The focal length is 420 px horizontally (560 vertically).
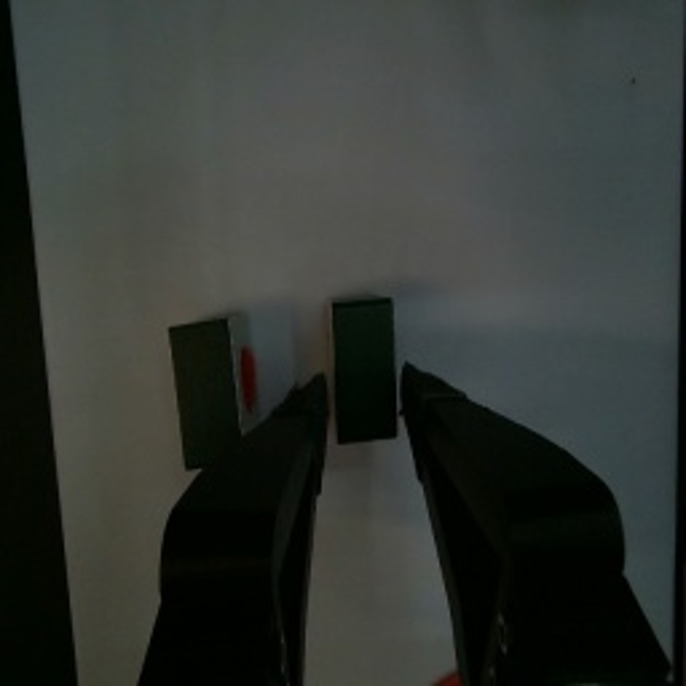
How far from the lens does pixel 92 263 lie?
0.155 meters

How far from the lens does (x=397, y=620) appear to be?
172 millimetres

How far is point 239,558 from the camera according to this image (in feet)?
0.229

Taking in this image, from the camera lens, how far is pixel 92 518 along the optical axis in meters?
0.162

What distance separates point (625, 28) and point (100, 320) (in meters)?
0.220

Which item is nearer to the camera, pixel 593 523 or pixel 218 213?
pixel 593 523

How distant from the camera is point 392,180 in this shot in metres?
0.161

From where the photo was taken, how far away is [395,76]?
158 millimetres

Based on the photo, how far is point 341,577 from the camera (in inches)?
6.67

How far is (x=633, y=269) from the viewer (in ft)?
0.557

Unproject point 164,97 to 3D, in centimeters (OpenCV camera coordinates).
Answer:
(-6.7, -6.8, 15.3)

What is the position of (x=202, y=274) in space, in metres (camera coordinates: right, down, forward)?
(-0.054, -0.020, 0.158)

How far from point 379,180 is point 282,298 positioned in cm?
5.0

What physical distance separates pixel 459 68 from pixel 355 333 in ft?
0.300

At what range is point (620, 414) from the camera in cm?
17.3

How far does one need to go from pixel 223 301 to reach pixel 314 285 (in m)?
0.035

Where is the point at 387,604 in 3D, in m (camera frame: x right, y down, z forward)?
(0.017, 0.080, 0.172)

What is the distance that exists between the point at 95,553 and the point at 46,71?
13.6 cm

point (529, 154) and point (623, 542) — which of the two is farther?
point (529, 154)

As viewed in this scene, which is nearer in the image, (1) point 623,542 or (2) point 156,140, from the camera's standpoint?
(1) point 623,542

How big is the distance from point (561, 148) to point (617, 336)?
0.062 meters
